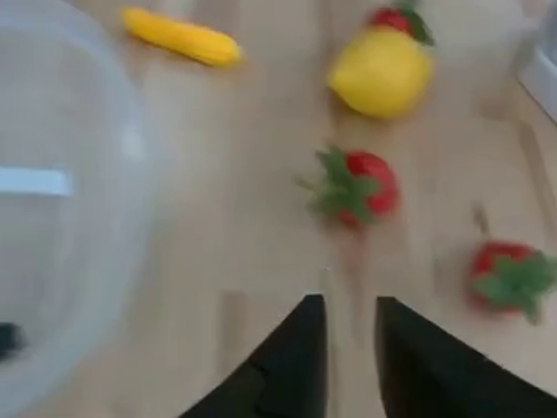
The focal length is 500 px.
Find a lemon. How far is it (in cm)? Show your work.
Location: (380, 74)
Endpoints: (349, 106), (416, 40)
Size in pixels = sqrt((416 - 349)^2 + (106 - 40)^2) = 94 px
True size: about 4.7 cm
Distance from the camera = focal length * true size / size in pixels = 500 * 4.7 / 94 = 25.0 cm
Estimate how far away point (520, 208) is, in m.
0.26
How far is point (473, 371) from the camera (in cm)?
7.3
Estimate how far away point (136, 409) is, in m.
0.18
